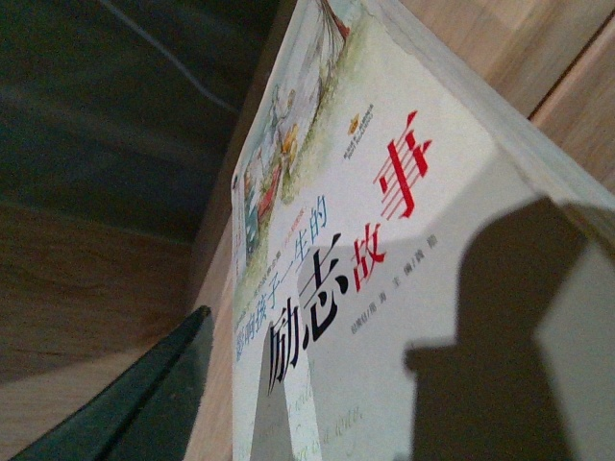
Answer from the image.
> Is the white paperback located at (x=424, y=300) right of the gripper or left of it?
right
